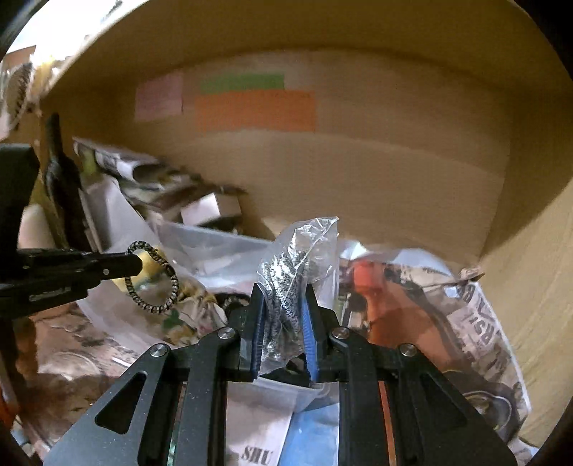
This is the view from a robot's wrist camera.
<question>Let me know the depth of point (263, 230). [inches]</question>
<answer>Close to 15.0 inches.</answer>
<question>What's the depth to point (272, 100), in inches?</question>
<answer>10.9 inches from the camera.</answer>
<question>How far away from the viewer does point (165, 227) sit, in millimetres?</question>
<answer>288 millimetres, roughly.</answer>
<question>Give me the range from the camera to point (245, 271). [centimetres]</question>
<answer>About 30.6 centimetres.</answer>
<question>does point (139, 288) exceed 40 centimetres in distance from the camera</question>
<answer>No</answer>
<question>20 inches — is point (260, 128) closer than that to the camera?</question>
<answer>Yes</answer>
